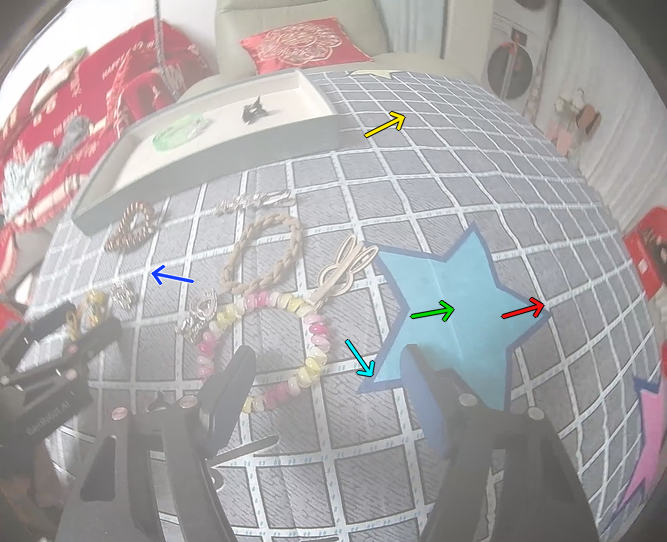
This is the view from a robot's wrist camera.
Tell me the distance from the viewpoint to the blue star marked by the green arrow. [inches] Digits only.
5.2
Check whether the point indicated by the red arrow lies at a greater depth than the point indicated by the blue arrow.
no
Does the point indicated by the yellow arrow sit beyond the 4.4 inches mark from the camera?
yes
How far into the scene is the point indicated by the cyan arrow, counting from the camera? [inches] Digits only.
4.7
